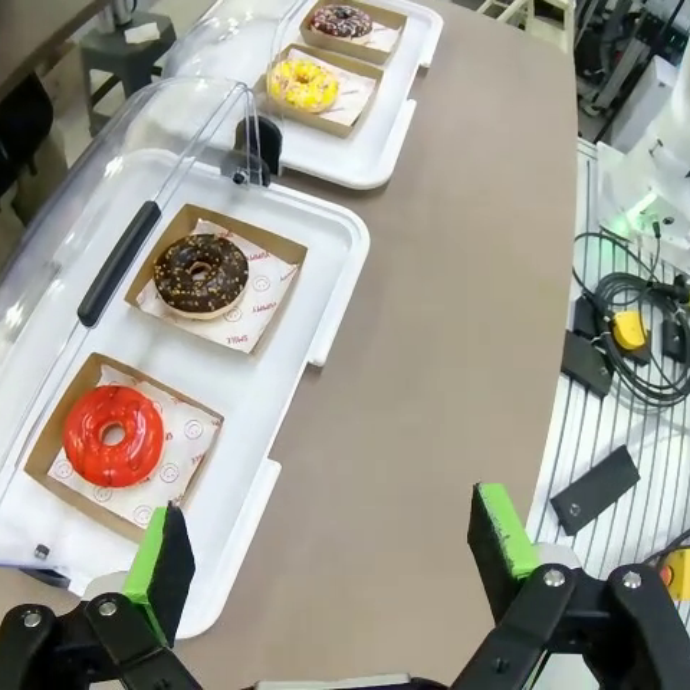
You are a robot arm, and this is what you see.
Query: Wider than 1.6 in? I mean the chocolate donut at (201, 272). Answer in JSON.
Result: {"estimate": true}
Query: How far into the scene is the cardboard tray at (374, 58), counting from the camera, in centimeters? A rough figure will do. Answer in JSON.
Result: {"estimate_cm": 66}
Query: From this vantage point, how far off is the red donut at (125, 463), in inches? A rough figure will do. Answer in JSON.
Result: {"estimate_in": 17}
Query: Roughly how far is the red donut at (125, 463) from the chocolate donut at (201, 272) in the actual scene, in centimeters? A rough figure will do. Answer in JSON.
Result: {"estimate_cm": 20}
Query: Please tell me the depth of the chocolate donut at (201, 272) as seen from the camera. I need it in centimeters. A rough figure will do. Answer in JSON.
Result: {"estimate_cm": 51}
